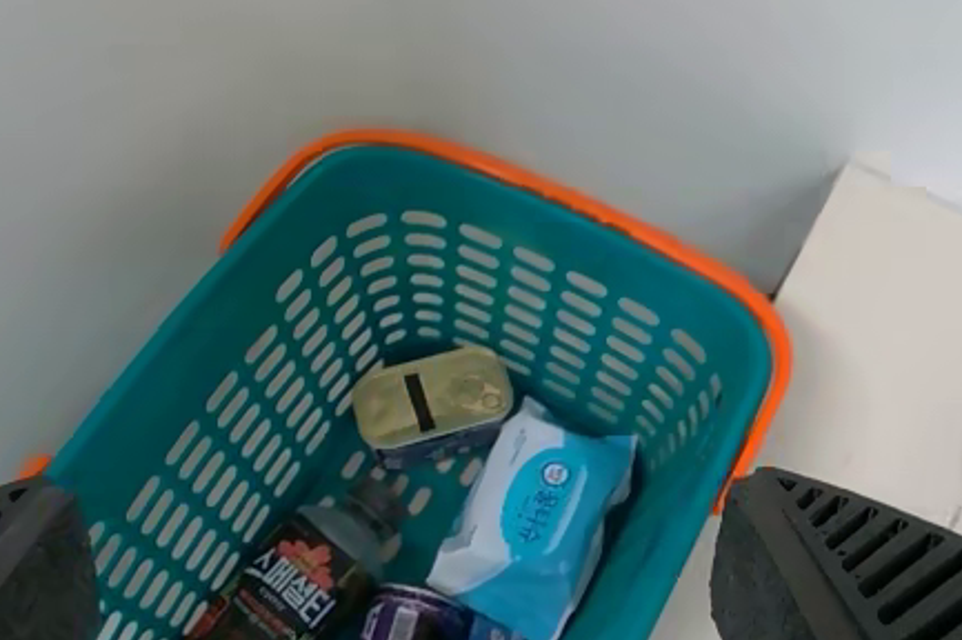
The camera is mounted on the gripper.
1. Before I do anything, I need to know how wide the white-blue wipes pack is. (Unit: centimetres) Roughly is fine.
8 cm
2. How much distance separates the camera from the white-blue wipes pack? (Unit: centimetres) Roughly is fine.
51 cm
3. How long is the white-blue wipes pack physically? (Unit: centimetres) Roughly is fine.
13 cm
